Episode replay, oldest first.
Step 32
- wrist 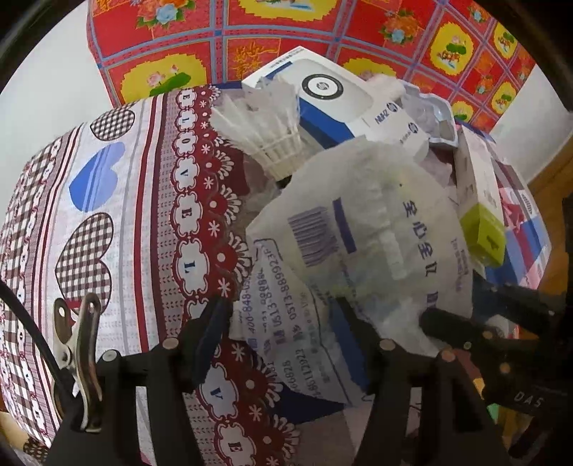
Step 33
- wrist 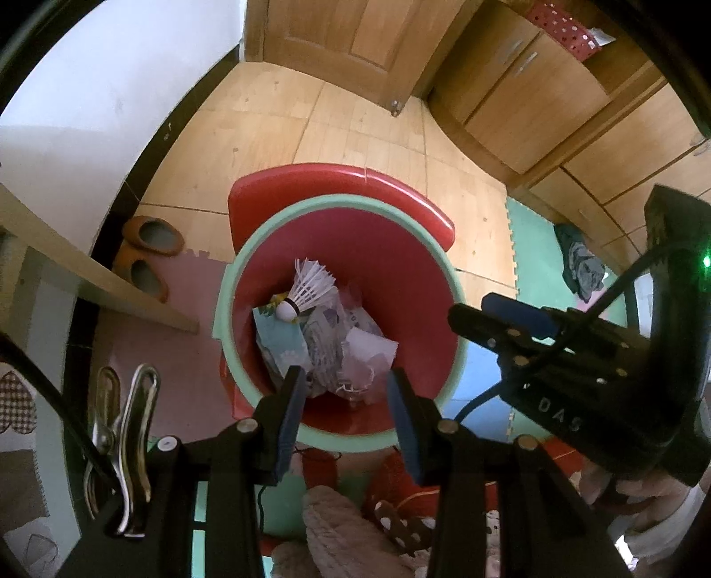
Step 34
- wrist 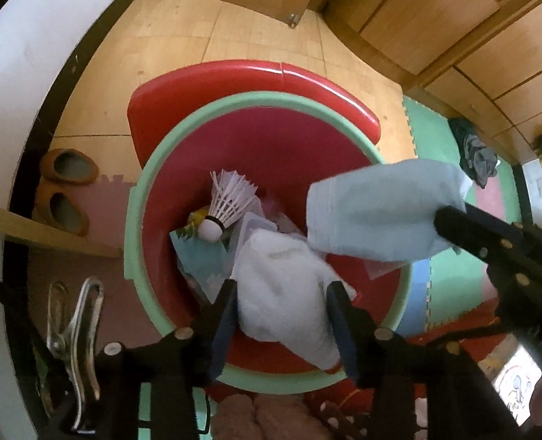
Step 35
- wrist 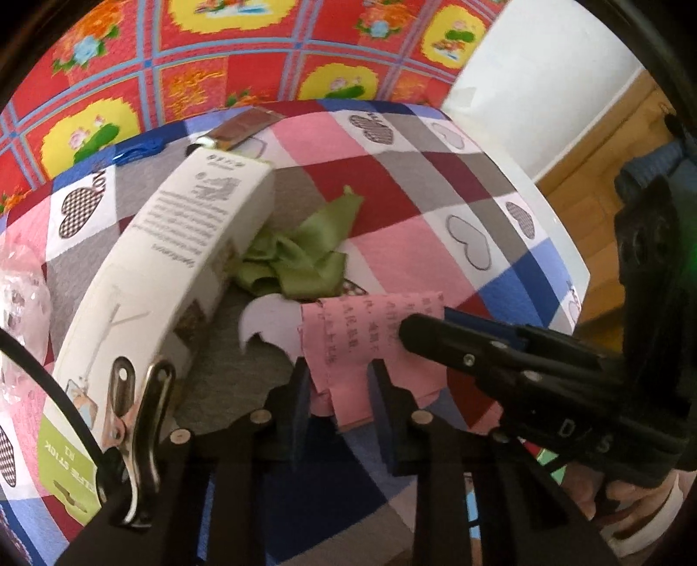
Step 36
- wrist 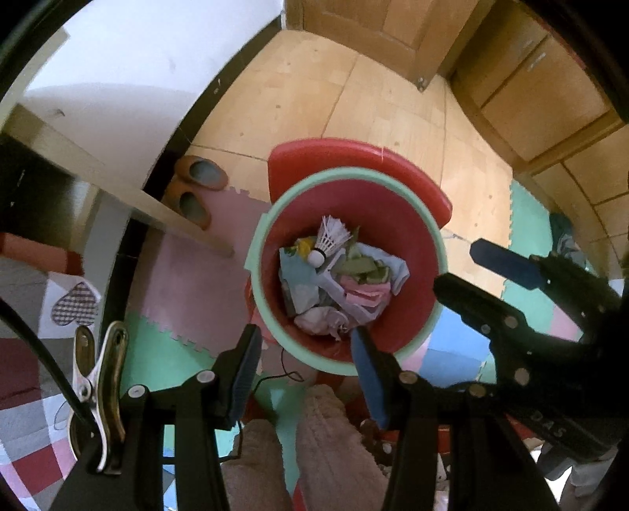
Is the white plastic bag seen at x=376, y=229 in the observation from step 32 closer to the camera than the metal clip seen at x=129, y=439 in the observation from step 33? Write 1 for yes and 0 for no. 0
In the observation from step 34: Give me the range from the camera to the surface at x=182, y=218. 0.27 m
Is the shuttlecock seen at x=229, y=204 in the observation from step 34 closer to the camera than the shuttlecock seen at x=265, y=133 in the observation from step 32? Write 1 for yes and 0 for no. 0
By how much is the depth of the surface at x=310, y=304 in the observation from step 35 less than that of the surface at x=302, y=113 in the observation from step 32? 0.02 m
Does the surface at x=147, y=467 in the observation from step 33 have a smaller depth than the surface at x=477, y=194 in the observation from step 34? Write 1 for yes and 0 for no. 1
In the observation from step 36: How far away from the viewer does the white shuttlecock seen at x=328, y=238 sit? 0.38 m
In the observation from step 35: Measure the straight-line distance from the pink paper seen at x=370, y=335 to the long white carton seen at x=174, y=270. 0.09 m
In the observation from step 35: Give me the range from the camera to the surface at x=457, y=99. 0.35 m
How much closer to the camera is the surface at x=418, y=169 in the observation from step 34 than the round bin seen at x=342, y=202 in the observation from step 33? 0.15 m
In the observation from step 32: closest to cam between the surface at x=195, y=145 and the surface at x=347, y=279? the surface at x=347, y=279
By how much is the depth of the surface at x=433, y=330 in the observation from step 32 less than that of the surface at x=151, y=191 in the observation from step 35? 0.05 m
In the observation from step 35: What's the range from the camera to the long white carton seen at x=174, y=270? 0.10 m
